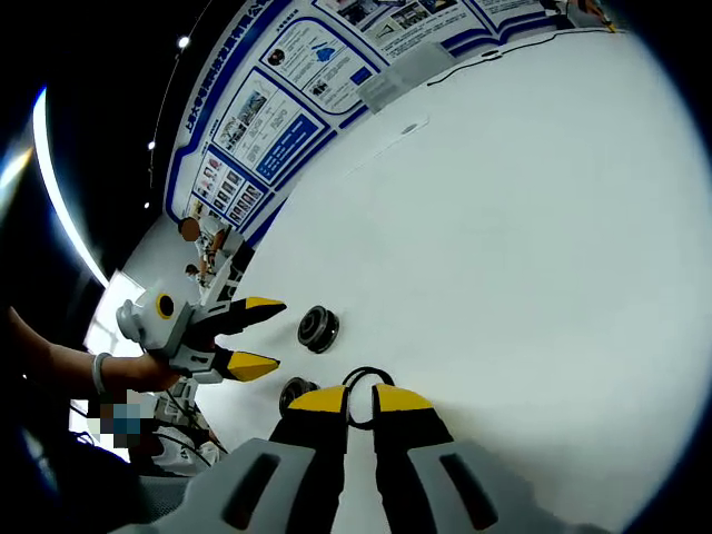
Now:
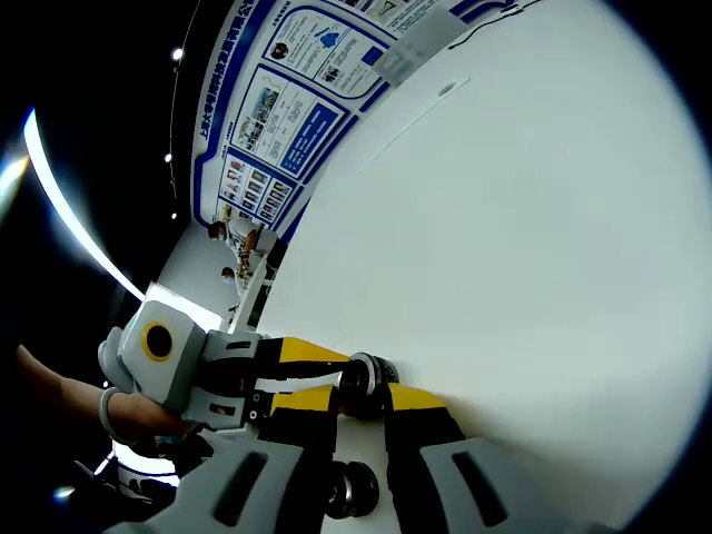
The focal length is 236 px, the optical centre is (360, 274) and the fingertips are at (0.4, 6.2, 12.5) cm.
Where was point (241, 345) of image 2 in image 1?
[219, 308]
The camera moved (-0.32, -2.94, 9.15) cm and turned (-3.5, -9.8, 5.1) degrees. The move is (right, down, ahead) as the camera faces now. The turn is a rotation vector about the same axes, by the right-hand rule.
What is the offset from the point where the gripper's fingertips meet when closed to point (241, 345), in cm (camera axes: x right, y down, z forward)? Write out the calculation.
Match in image 1: (219, 308)
Lens distortion: too large to triangulate
Depth ~ 15.9 cm
Right of the camera ~ -9.1 cm
Down from the camera ~ 5.4 cm
From the fingertips = (right, down, depth) - fingertips = (-9.1, 5.4, 15.9) - (0.4, 6.2, 12.5) = (-9.5, -0.8, 3.4) cm
Between the fingers? no
